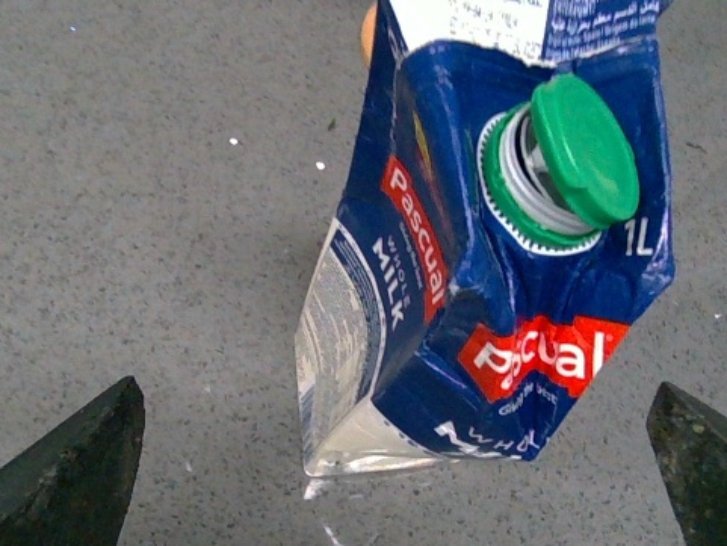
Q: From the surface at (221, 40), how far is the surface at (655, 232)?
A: ~0.353 meters
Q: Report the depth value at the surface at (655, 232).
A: ~0.124 meters
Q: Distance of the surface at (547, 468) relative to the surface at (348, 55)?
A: ~0.291 meters
